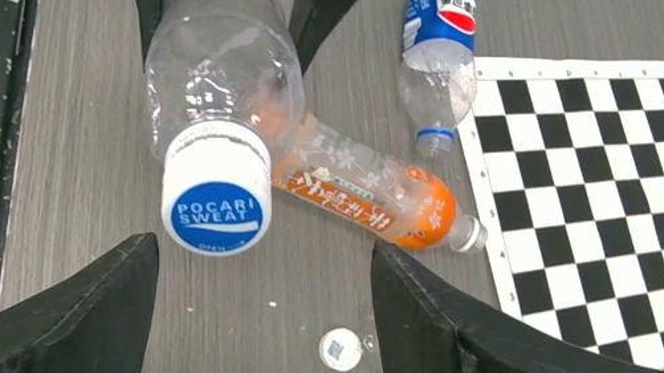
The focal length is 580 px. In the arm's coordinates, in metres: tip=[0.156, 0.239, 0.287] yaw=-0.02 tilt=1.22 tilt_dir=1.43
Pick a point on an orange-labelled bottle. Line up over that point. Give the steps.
Orange-labelled bottle: pixel (362, 190)
Going straight down, the gripper lands at: (251, 256)
Gap right in the image ≈ 0.142 m
Gap up in the image ≈ 0.097 m
Image right, in the arm's axes = (cos(yaw), sin(yaw)) = (cos(-0.02), sin(-0.02)) = (1.000, -0.020)
Image up, in the arm's axes = (-sin(yaw), cos(yaw)) = (0.020, 1.000)
Move = gap right × image right + gap up × image up = 0.142 × (1.000, -0.020) + 0.097 × (0.020, 1.000) = (0.144, 0.094) m
Goal = tip + move = (0.156, 0.239) + (0.144, 0.094) = (0.300, 0.333) m
Distance to move = √(0.144² + 0.094²) = 0.172 m
Lined up already (within 0.02 m)? 0.172 ≥ 0.02, so no
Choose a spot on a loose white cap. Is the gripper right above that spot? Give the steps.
Loose white cap: pixel (341, 347)
Going straight down, the gripper lands at: (251, 256)
Gap right in the image ≈ 0.147 m
Gap up in the image ≈ -0.009 m
Image right, in the arm's axes = (cos(yaw), sin(yaw)) = (cos(-0.02), sin(-0.02)) = (1.000, -0.020)
Image up, in the arm's axes = (-sin(yaw), cos(yaw)) = (0.020, 1.000)
Move = gap right × image right + gap up × image up = 0.147 × (1.000, -0.020) + (-0.009) × (0.020, 1.000) = (0.147, -0.012) m
Goal = tip + move = (0.156, 0.239) + (0.147, -0.012) = (0.303, 0.227) m
Distance to move = √(0.147² + (-0.012)²) = 0.147 m
Lined up (within 0.02 m)? 0.147 ≥ 0.02, so no
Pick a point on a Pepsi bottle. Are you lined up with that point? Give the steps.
Pepsi bottle: pixel (443, 9)
Going straight down, the gripper lands at: (251, 256)
Gap right in the image ≈ 0.224 m
Gap up in the image ≈ 0.266 m
Image right, in the arm's axes = (cos(yaw), sin(yaw)) = (cos(-0.02), sin(-0.02)) = (1.000, -0.020)
Image up, in the arm's axes = (-sin(yaw), cos(yaw)) = (0.020, 1.000)
Move = gap right × image right + gap up × image up = 0.224 × (1.000, -0.020) + 0.266 × (0.020, 1.000) = (0.229, 0.262) m
Goal = tip + move = (0.156, 0.239) + (0.229, 0.262) = (0.385, 0.501) m
Distance to move = √(0.229² + 0.262²) = 0.348 m
Lined up (within 0.02 m)? 0.348 ≥ 0.02, so no
